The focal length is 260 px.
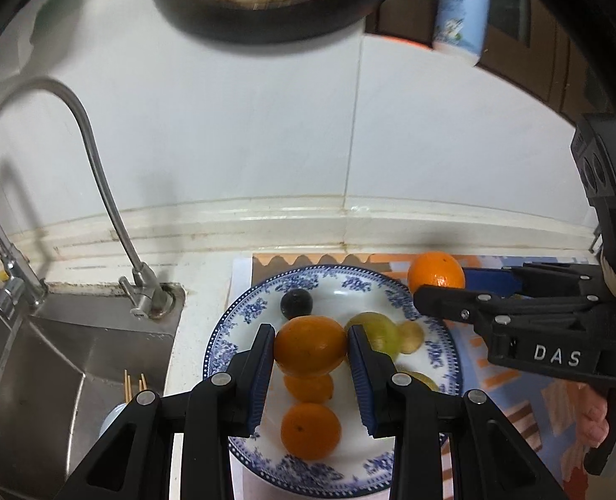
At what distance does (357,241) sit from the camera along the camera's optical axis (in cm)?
32.1

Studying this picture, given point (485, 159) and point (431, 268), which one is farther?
point (485, 159)

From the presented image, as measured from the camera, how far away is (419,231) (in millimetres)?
316

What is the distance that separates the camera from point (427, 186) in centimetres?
29.0

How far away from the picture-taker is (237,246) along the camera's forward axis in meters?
0.31

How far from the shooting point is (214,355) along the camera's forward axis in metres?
0.19

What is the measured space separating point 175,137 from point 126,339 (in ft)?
0.78

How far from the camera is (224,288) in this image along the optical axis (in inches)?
10.43

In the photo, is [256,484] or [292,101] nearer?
[256,484]

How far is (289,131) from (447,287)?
203 mm

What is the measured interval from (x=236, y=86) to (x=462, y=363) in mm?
342

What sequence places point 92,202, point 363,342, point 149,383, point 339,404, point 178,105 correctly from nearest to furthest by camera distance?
point 363,342, point 339,404, point 178,105, point 92,202, point 149,383

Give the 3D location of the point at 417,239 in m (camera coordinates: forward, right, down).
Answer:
(0.324, 0.146, -0.016)

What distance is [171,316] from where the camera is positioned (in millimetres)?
247

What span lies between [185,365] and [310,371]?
147 mm

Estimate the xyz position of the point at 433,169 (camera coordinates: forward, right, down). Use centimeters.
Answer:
(27.5, 15.0, -9.9)

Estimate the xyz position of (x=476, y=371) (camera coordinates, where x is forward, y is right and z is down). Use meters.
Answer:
(0.189, 0.163, 0.115)

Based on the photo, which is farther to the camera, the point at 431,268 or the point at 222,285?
the point at 222,285

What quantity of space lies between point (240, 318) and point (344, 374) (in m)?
0.10

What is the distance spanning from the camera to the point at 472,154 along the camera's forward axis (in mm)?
259

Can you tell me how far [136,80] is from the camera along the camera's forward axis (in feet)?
0.58

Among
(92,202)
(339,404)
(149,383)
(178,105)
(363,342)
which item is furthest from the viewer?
(149,383)

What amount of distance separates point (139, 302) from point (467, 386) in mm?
324
